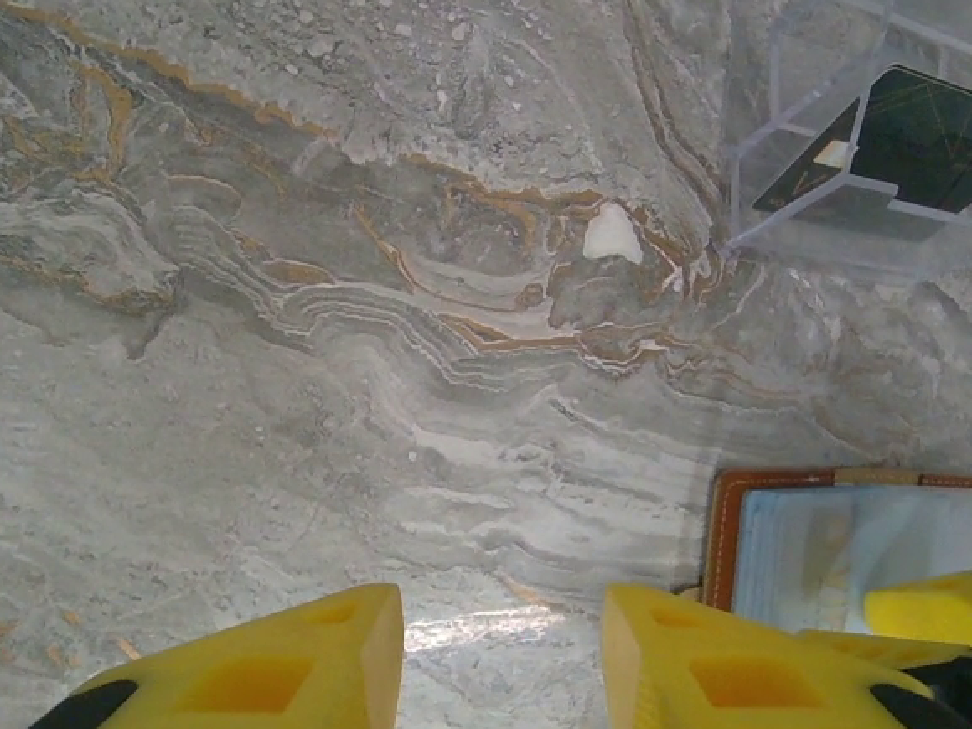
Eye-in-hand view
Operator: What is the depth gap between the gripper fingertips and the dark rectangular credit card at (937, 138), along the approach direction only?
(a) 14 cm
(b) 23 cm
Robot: a
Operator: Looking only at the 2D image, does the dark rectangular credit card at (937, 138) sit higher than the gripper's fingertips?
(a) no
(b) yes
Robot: b
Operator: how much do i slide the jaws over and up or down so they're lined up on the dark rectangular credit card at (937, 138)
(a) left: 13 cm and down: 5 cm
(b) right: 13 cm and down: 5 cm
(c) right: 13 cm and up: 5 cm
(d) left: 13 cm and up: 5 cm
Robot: c
